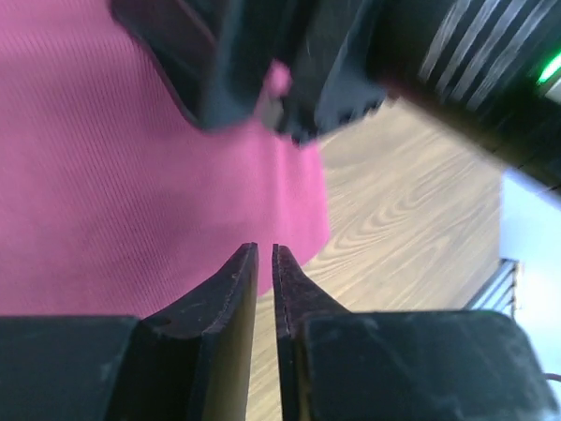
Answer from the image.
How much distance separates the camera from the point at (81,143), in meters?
I'd estimate 0.157 meters.

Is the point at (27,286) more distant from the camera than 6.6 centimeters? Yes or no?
Yes

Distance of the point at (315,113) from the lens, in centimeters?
Looks like 9.3 centimeters.

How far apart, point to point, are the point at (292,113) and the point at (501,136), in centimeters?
That's roughly 4.8 centimeters.

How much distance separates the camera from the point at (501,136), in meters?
Maybe 0.078 meters.

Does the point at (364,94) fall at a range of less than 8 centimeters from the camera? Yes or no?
No

